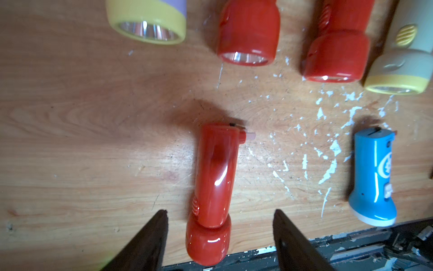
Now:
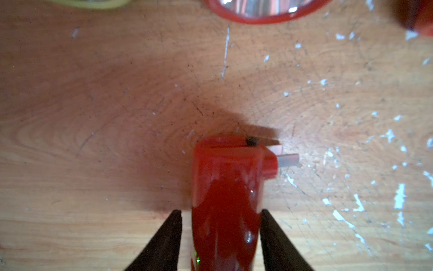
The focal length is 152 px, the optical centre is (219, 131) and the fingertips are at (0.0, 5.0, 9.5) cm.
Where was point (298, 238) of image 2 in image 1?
[254, 191]
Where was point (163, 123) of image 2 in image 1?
[179, 113]
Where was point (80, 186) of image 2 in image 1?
[109, 156]
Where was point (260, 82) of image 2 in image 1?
[236, 93]
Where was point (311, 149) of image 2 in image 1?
[261, 133]
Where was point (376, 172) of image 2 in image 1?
[293, 147]
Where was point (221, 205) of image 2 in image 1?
[217, 157]
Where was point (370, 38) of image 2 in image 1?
[288, 78]
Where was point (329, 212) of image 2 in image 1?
[271, 172]
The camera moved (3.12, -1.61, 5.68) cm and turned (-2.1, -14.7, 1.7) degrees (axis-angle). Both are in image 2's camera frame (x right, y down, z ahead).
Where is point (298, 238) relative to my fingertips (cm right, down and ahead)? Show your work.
Same point in image 1: (254, 191)
Lens distortion: small
Corrected for the turn = (254, 191) rotated by (2.1, 14.7, -1.7) degrees = (300, 189)
Disparity in y = 189 - 238 = -49 px
Pixels from centre = 189 - 131 = 58 px
Depth = (focal length * move down - pixels from centre * move ahead) / disparity = (152 * (-1.61) - 58 * 5.68) / (-49) = (-244.72 - 329.44) / (-49) = -574.16 / (-49) = 11.7 cm
Right of the camera ≈ 6.1 cm
Down from the camera ≈ 7.8 cm
From the fingertips = (right, down, depth) - fingertips = (6.1, 7.8, 11.7) - (0.0, 5.0, 9.5) = (6.1, 2.8, 2.2) cm
Would the fingertips close on that exact spot? no
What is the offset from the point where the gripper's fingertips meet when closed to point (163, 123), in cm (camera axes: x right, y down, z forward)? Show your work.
Same point in image 1: (179, 113)
Lens distortion: small
Corrected for the turn = (179, 113) rotated by (2.1, 14.7, -1.7) degrees = (218, 109)
Disparity in x = 218 - 163 = 55 px
Pixels from centre = 218 - 219 = -1 px
Depth = (focal length * move right - pixels from centre * move ahead) / disparity = (152 * 3.12 - (-1) * 5.68) / 55 = (474.24 - (-5.68)) / 55 = 479.92 / 55 = 8.7 cm
Right of the camera = (x - centre x) * depth / focal length = (163 - 219) * 8.7 / 152 = -3.2 cm
Down from the camera = (y - centre y) * depth / focal length = (123 - 131) * 8.7 / 152 = -0.5 cm
From the fingertips = (right, down, depth) - fingertips = (-3.2, -0.5, 8.7) - (0.0, 5.0, 9.5) = (-3.2, -5.5, -0.8) cm
Would the fingertips close on that exact spot? no
